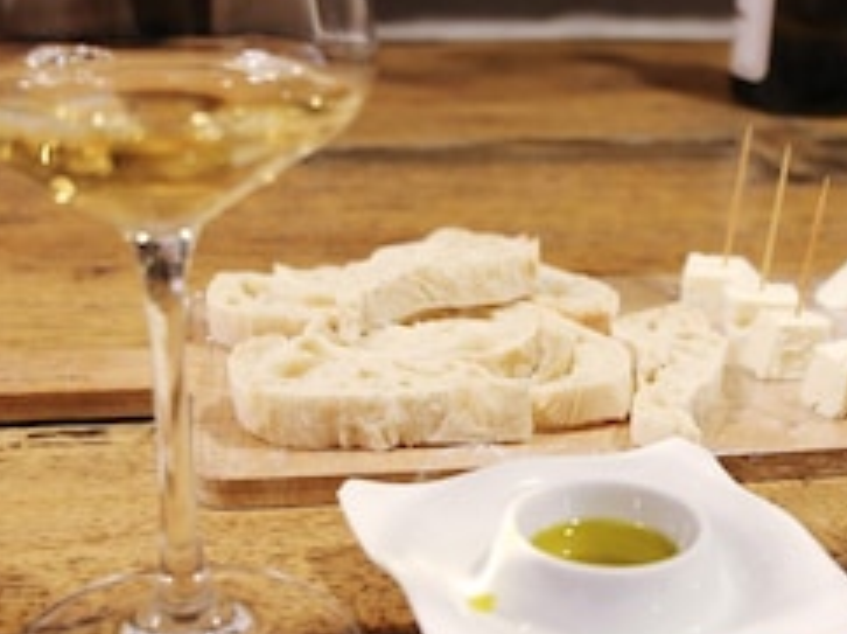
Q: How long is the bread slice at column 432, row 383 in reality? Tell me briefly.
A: Looks like 11.7 cm.
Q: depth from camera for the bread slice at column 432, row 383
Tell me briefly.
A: Approximately 58.6 cm.
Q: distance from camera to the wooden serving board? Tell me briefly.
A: Somewhere near 59.2 cm.
